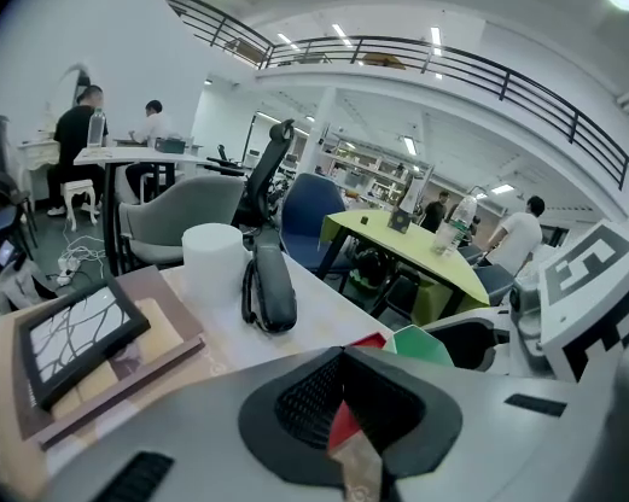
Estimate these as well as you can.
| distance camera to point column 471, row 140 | 228 cm |
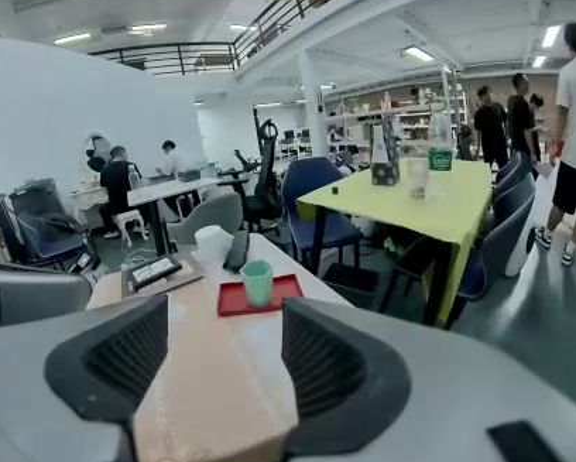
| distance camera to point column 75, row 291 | 9 cm |
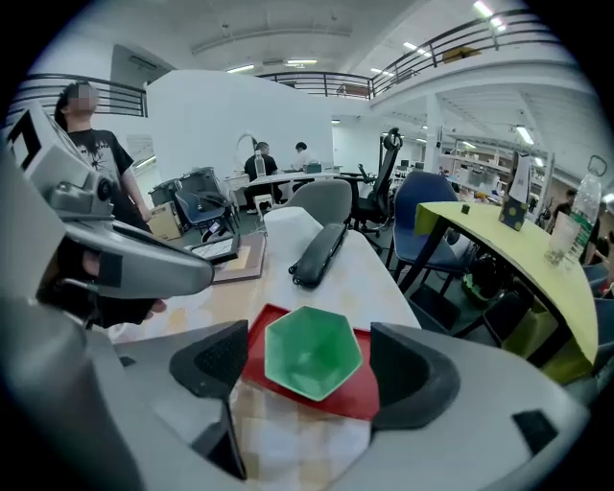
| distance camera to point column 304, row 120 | 210 cm |
